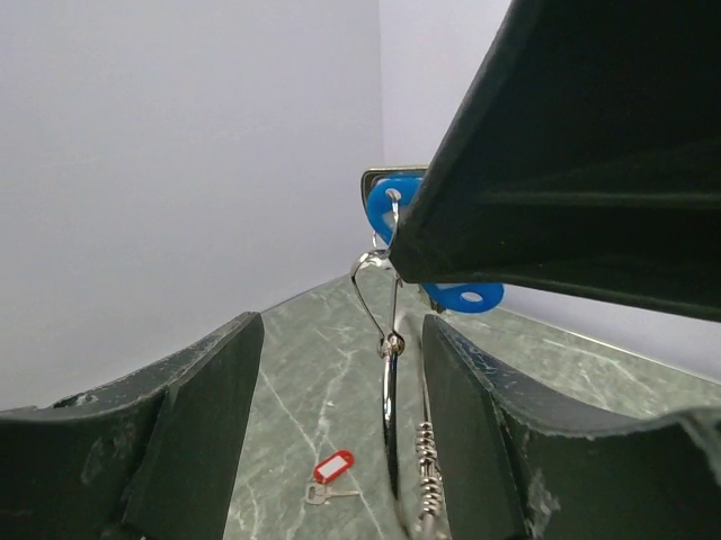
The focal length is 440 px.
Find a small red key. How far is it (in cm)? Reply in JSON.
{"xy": [331, 467], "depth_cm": 46.2}
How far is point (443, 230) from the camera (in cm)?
9.8
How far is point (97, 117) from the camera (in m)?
0.532
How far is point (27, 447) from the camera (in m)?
0.051
